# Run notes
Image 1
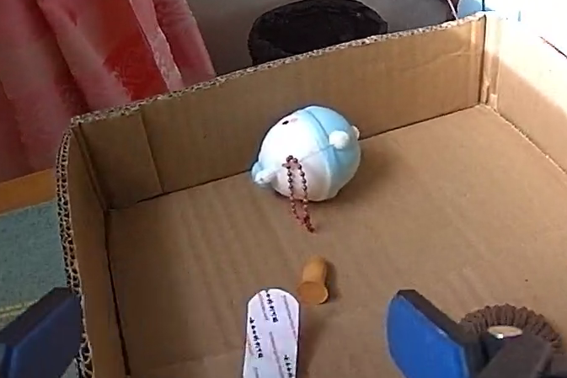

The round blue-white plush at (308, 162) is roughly 0.049 m across.
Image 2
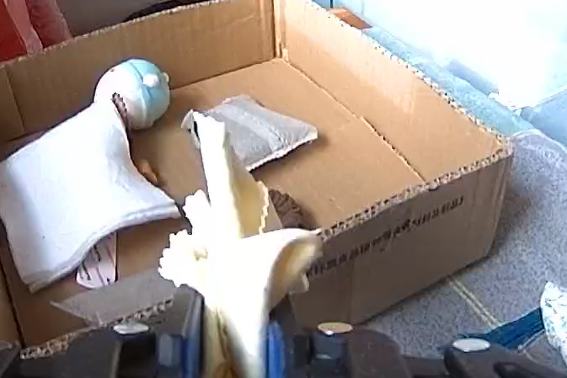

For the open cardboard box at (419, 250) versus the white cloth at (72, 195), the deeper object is the white cloth.
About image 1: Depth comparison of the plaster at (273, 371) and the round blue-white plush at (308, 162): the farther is the round blue-white plush.
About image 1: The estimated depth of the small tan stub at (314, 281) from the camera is 0.262 m.
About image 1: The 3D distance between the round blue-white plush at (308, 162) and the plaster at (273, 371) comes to 0.100 m.
